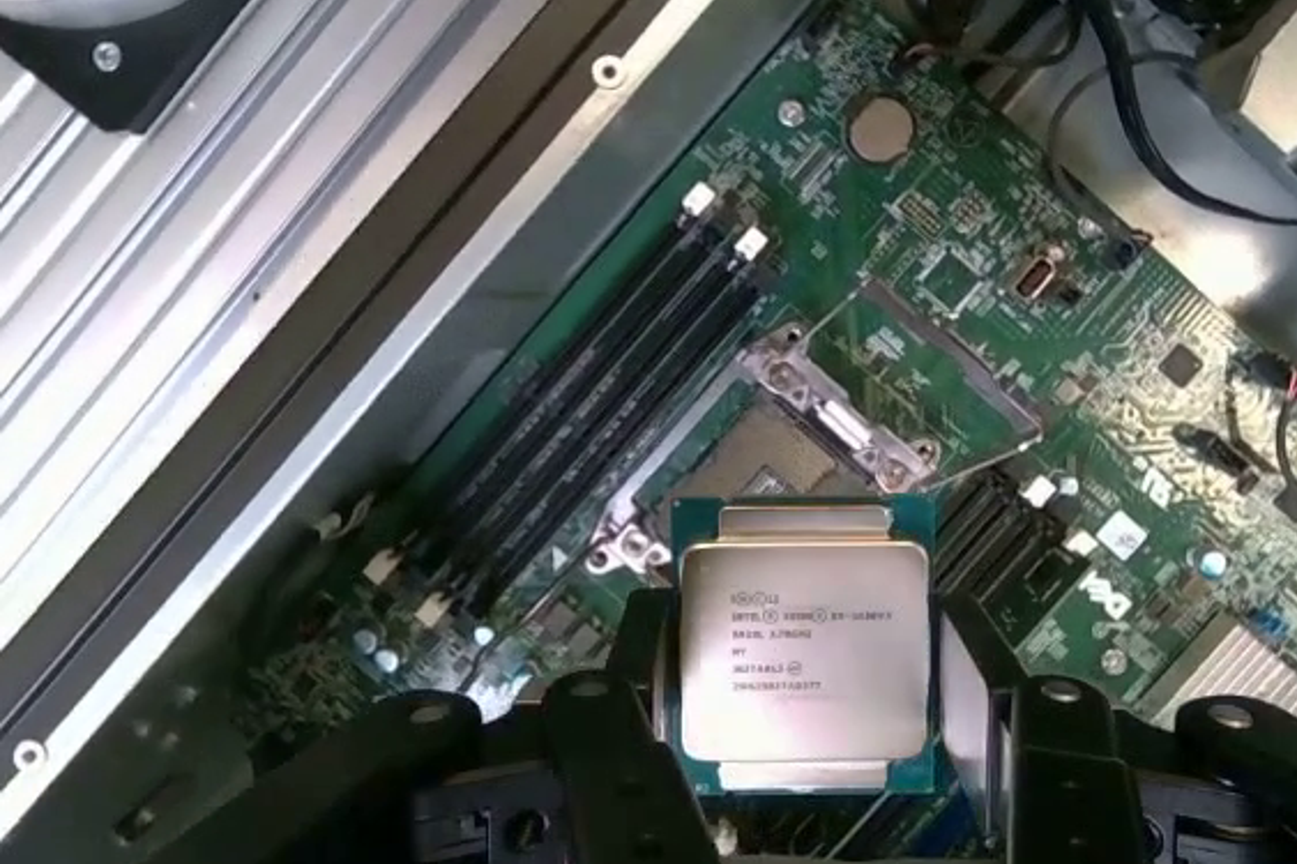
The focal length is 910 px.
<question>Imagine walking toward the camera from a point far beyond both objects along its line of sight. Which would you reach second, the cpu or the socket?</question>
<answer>the cpu</answer>
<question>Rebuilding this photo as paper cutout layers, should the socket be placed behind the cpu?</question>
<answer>yes</answer>
